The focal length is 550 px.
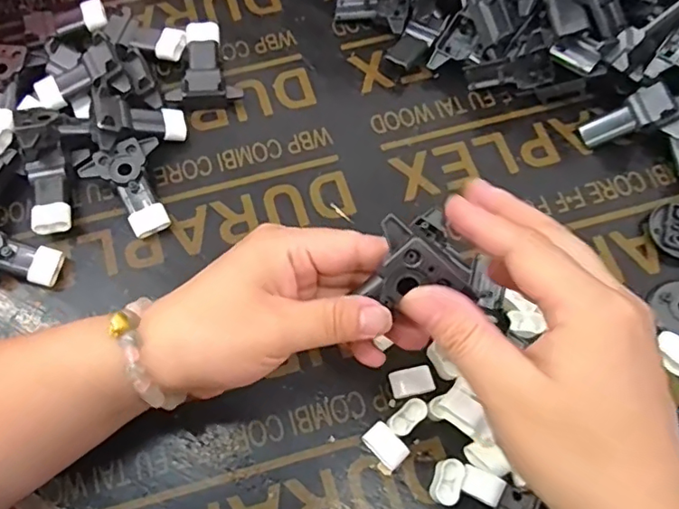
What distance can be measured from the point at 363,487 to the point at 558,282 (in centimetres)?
18.0

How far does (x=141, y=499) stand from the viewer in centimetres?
30.9

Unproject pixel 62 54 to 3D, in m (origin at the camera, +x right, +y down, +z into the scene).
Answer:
(-0.210, -0.151, 0.400)

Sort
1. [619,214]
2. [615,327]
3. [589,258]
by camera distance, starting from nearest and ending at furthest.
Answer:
[615,327] → [589,258] → [619,214]

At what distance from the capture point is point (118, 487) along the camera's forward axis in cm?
31.0

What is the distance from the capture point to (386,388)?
354 millimetres

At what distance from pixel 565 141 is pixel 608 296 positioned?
25.7 cm

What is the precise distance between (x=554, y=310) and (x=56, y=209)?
12.19 inches

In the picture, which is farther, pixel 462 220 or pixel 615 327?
pixel 462 220

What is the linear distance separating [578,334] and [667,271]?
0.233 metres

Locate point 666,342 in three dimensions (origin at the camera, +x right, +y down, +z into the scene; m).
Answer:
(0.206, 0.058, 0.379)

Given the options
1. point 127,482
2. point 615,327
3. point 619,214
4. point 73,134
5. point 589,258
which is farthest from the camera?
point 619,214

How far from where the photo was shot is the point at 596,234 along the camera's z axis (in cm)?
41.3

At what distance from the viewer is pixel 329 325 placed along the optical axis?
0.260 m

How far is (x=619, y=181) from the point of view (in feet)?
1.425

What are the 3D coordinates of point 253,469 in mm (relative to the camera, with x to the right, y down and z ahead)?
(-53, 133, 324)

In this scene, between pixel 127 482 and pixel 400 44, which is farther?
pixel 400 44

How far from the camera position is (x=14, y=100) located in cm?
39.4

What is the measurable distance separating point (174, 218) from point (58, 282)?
92 mm

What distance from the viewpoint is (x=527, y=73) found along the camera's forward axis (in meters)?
0.439

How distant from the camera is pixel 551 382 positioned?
0.700ft
